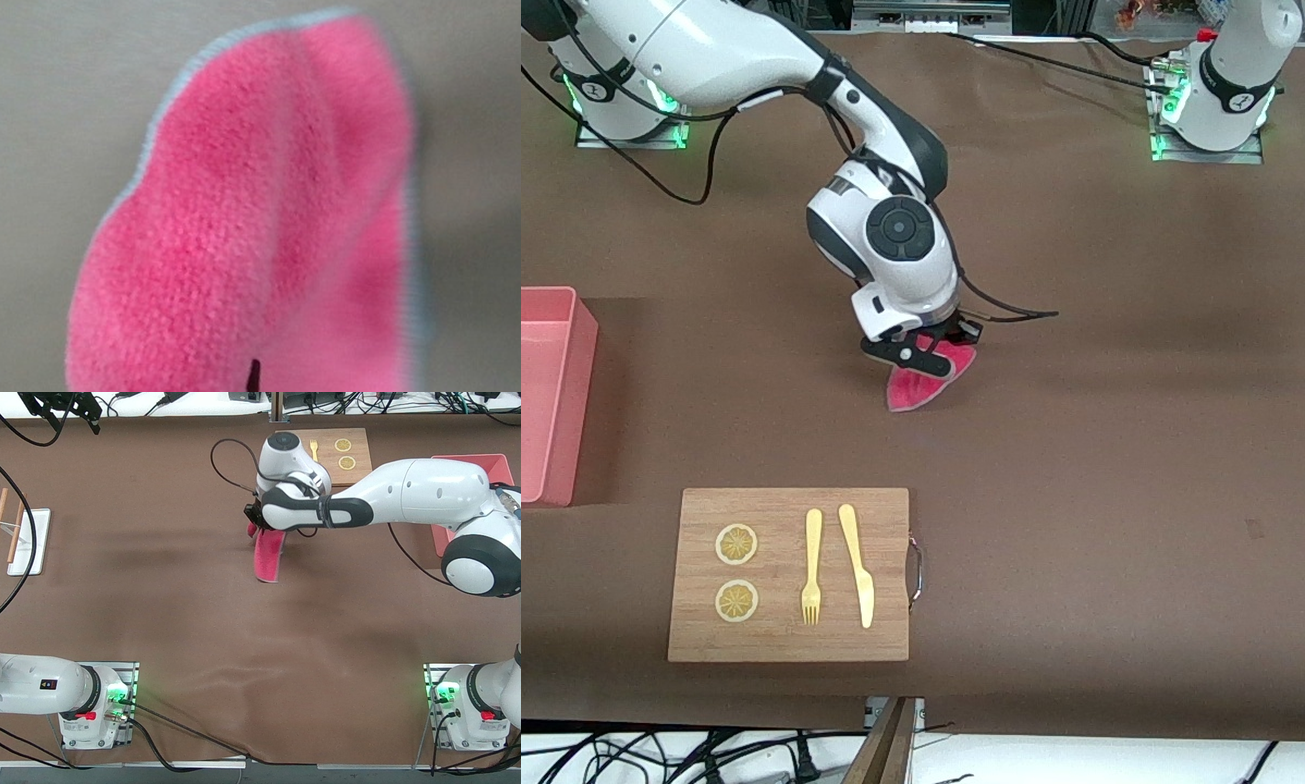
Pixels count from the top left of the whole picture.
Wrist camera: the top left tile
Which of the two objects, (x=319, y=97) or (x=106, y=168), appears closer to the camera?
(x=319, y=97)

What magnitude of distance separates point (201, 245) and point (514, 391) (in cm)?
16.7

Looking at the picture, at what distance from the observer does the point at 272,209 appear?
143 millimetres

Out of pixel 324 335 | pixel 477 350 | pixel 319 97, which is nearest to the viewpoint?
pixel 319 97

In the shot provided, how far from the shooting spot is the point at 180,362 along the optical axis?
0.117 m

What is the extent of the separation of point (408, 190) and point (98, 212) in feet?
0.409

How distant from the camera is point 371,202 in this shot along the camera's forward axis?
0.195m

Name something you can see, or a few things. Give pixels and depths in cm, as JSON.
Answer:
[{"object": "cloth", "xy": [266, 260], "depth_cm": 13.7}]

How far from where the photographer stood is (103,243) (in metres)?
0.137

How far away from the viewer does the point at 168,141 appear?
151 millimetres

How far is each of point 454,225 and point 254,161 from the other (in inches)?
4.04

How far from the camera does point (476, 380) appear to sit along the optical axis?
0.739ft

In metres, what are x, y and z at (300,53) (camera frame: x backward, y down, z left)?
(-0.178, -0.046, -0.013)

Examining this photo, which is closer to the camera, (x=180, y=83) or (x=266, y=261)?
(x=266, y=261)

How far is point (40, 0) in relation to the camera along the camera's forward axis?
0.208m

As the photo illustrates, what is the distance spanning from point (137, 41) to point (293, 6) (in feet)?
0.198

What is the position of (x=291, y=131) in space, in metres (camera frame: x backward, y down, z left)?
(-0.159, -0.019, -0.009)

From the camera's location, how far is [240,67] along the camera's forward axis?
0.531ft
